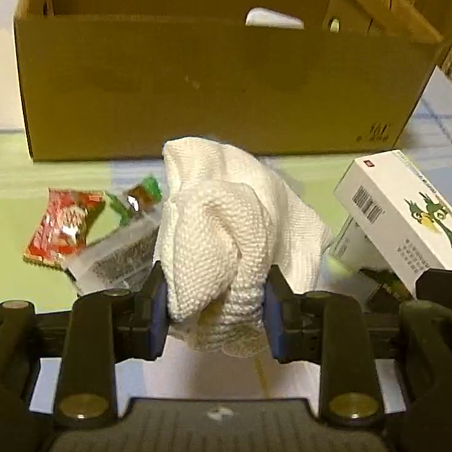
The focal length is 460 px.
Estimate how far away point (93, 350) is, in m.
0.08
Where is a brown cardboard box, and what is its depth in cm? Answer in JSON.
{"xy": [136, 47], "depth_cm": 29.7}
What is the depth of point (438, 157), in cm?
45.7
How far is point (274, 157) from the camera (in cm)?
41.1
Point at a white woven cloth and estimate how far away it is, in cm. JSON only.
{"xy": [232, 219], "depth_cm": 14.0}
